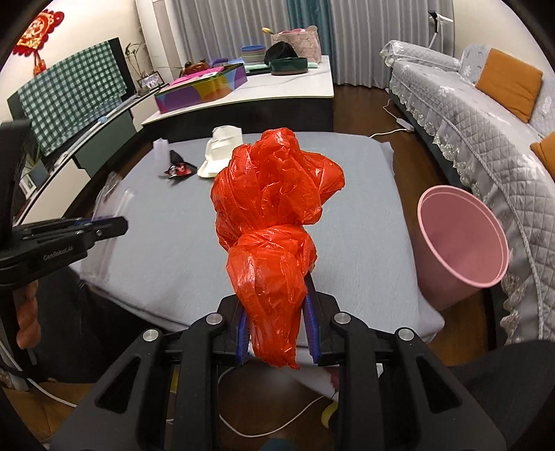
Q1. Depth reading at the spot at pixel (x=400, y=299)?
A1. 21.7 cm.

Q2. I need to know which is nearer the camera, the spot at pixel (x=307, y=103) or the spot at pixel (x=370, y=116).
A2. The spot at pixel (x=307, y=103).

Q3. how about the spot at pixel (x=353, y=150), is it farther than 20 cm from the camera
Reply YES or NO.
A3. YES.

